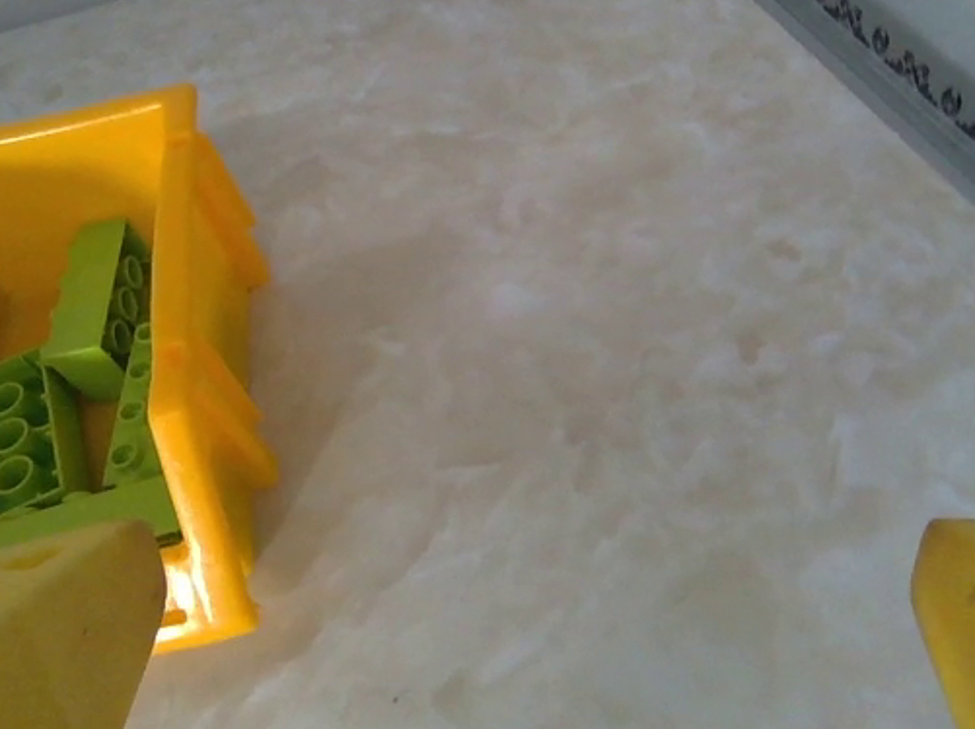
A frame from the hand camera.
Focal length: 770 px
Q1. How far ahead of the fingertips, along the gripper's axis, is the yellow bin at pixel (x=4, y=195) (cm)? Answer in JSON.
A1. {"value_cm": 19.6}

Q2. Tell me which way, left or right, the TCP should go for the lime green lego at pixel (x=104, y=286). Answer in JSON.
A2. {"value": "left"}

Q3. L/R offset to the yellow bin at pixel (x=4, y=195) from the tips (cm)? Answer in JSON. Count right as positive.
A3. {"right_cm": -19.5}

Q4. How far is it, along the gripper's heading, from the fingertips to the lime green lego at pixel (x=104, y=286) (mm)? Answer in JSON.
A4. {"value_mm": 178}

